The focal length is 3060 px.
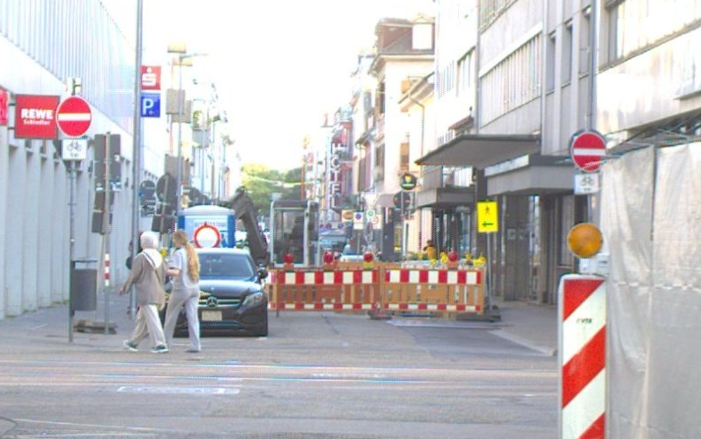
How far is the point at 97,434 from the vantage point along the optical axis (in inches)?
912

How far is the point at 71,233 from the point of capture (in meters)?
62.9

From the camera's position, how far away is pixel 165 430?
23.5m

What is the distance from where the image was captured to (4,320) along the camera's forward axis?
1876 inches

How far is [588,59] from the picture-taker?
237ft

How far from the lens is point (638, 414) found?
1744cm

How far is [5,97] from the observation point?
4765 centimetres

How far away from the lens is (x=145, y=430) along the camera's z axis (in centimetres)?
2347
